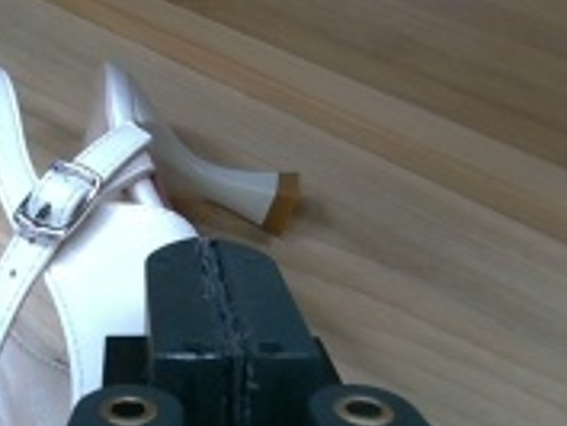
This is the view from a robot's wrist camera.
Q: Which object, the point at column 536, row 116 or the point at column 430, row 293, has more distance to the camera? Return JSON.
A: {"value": "point at column 536, row 116"}
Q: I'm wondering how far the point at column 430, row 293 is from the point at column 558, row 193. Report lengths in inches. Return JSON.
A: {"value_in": 2.4}
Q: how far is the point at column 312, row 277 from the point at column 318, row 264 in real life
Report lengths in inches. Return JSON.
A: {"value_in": 0.2}
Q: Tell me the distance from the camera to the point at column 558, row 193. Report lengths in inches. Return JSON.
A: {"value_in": 9.5}
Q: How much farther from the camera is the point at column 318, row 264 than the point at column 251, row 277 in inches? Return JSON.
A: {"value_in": 4.5}
